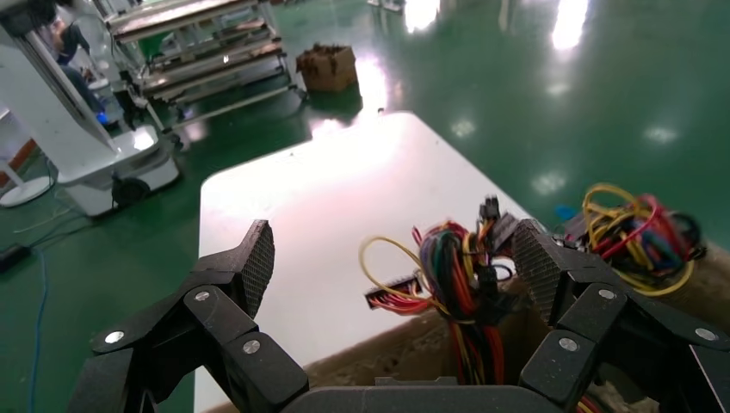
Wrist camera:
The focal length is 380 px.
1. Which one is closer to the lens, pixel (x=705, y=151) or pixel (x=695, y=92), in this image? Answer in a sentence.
Pixel (x=705, y=151) is closer to the camera.
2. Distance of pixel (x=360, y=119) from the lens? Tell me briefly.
About 8.4 ft.
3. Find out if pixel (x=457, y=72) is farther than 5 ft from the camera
Yep
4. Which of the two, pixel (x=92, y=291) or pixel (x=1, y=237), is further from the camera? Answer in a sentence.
Pixel (x=1, y=237) is the more distant one.
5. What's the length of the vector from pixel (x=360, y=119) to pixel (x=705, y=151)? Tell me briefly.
Close to 6.1 ft.
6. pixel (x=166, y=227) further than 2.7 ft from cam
Yep
